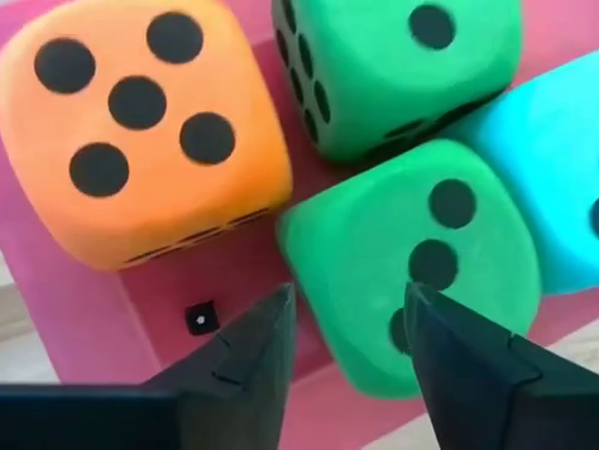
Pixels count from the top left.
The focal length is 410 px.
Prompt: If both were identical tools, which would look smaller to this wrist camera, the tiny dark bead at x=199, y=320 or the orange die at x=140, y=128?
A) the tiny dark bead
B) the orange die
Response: A

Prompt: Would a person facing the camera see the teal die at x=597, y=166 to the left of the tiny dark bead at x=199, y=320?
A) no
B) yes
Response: B

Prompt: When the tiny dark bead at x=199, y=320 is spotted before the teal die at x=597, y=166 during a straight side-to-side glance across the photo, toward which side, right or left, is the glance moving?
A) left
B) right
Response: B

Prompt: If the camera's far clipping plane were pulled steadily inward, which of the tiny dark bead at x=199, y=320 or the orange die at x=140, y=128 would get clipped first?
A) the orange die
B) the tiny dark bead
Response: B

